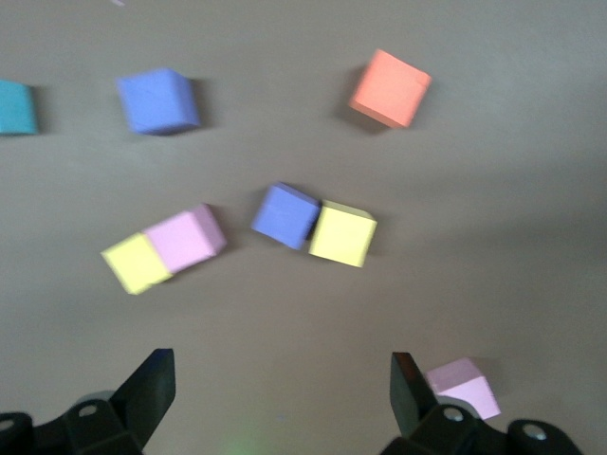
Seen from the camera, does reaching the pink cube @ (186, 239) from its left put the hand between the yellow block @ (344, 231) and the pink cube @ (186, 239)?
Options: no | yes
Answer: no
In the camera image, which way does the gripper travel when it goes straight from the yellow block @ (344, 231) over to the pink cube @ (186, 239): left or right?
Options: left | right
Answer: left
